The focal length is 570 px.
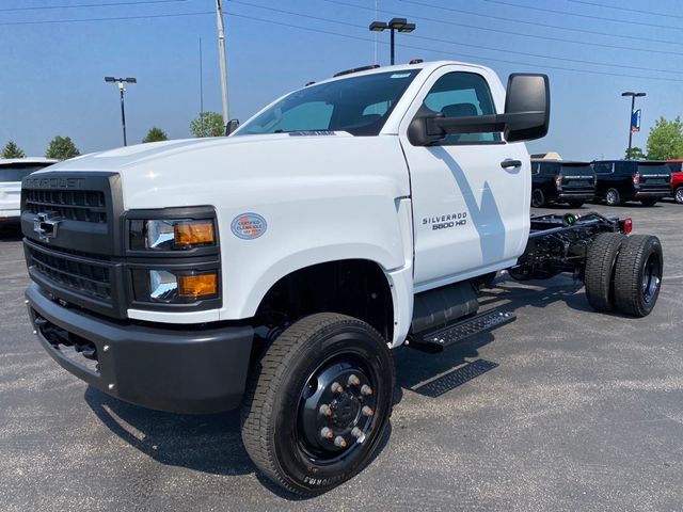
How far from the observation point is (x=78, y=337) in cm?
271

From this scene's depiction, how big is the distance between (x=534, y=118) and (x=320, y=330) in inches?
61.2

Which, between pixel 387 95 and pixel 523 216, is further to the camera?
pixel 523 216

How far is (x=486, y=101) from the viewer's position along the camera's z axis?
13.4ft

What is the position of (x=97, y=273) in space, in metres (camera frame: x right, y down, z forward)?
(-1.06, 0.08, 2.47)

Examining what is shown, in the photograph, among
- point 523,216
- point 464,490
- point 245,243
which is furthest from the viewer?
point 523,216

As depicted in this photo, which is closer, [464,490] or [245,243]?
[245,243]

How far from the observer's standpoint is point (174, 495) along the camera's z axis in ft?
9.10

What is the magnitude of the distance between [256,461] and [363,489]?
60 cm

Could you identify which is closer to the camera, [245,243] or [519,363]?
[245,243]

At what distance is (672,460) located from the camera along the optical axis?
3035mm

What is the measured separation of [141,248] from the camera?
7.39ft

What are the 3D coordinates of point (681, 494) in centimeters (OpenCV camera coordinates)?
(163, 115, 272)

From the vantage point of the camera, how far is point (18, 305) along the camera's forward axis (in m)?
6.63

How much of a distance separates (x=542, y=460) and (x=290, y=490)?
1.38 metres

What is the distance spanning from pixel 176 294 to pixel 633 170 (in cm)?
2224

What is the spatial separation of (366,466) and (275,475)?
653 mm

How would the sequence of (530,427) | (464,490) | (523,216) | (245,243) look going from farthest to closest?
(523,216) > (530,427) > (464,490) > (245,243)

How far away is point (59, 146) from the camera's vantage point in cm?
5225

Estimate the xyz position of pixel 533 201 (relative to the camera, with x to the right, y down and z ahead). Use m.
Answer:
(6.91, -1.98, 20.45)

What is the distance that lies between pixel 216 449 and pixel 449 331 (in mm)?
1595

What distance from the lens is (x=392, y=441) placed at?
328 cm

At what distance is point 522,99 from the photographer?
295cm
